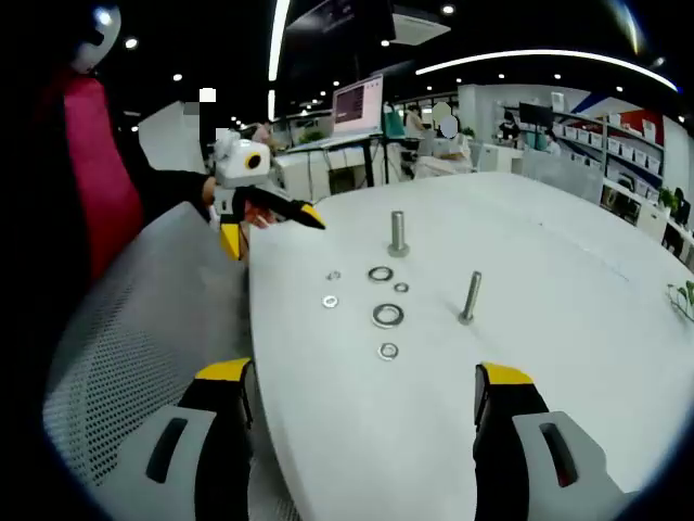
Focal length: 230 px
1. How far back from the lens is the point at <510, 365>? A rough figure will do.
17 centimeters
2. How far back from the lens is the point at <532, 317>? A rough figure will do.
21 centimeters
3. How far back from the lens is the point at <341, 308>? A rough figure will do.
27 centimeters
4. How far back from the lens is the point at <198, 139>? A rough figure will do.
325 centimeters
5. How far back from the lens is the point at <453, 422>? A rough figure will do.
14 centimeters
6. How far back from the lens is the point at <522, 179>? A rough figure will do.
80 centimeters
